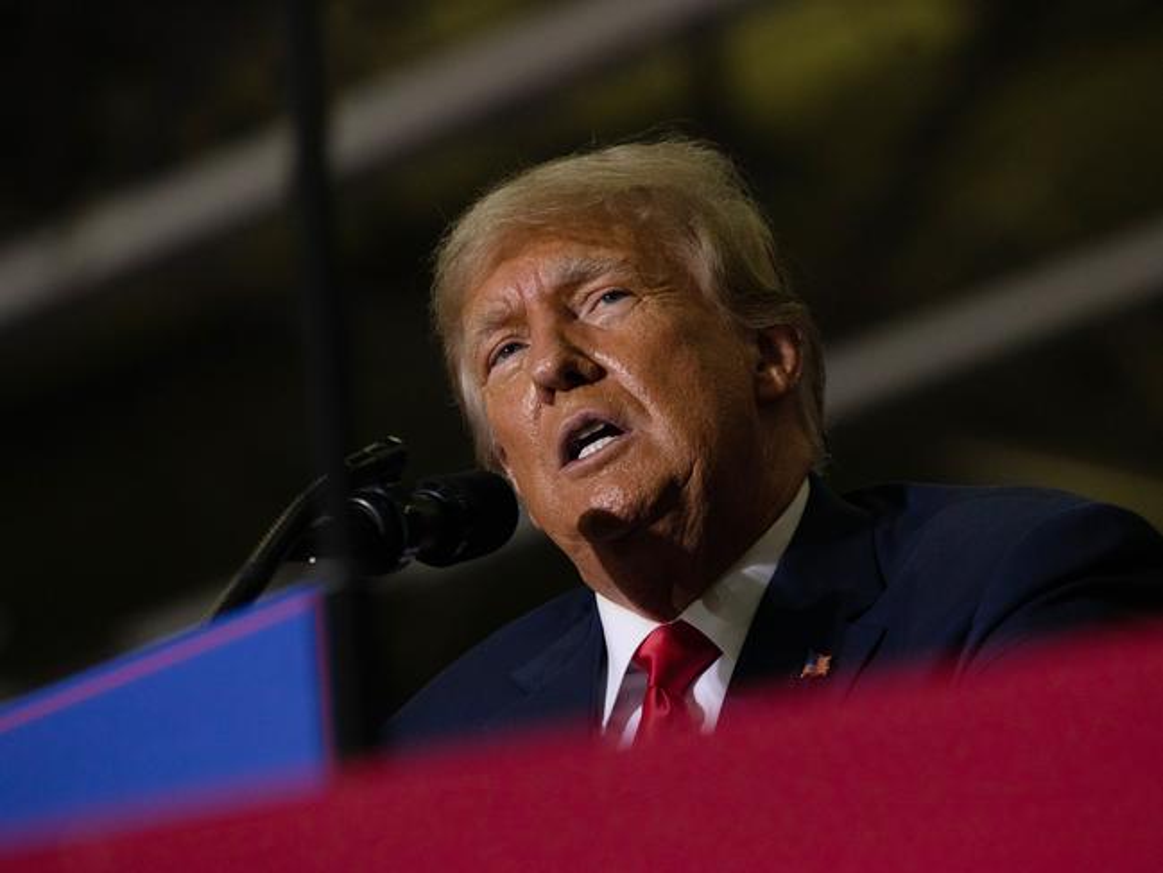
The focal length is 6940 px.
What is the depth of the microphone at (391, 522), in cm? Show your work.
Opposite edges: (293, 550), (518, 516)
Real size parallel to the image plane ≈ 12.9 cm
Apparent size = √((518 - 293)² + (550 - 516)²) = 228 px
Depth = focal length · real size / apparent size = 6940 · 12.9 / 228 = 392.7 cm
